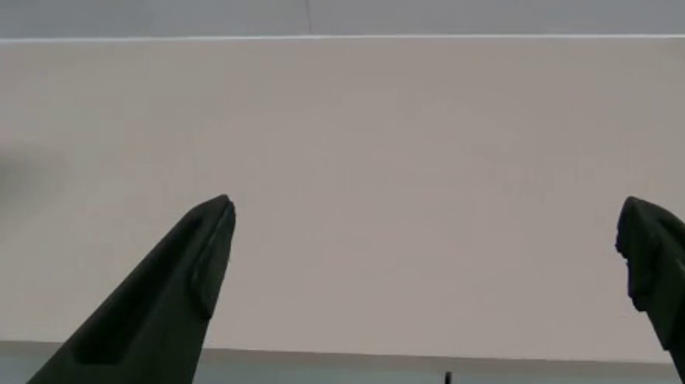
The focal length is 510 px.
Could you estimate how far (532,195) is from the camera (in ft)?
1.453

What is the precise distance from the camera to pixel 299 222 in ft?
1.443

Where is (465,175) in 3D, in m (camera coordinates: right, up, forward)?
(0.116, 0.015, 0.472)

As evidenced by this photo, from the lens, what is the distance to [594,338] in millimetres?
326

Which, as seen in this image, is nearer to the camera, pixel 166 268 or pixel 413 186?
pixel 166 268

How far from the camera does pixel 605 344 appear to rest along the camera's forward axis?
1.054ft

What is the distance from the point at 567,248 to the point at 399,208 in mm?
144

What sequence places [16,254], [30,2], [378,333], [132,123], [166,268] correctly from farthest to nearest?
[30,2]
[132,123]
[16,254]
[378,333]
[166,268]

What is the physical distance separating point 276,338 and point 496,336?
0.152 meters

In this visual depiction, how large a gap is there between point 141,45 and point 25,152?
0.865ft

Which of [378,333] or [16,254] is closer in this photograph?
[378,333]

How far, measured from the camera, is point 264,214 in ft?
1.476

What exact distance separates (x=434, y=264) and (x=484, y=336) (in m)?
0.073

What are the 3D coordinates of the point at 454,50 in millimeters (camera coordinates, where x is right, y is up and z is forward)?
(152, 190, 685)

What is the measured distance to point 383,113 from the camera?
0.568 metres

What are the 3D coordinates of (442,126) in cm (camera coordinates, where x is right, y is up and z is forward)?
(10.8, 7.0, 54.1)

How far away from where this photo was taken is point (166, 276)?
0.320 feet

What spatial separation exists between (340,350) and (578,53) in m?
0.538

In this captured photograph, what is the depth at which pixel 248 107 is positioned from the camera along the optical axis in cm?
59.9

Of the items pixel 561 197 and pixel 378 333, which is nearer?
pixel 378 333

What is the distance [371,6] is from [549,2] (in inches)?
11.02

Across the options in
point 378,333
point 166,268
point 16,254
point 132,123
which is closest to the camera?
point 166,268

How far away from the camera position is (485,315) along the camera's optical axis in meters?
0.350
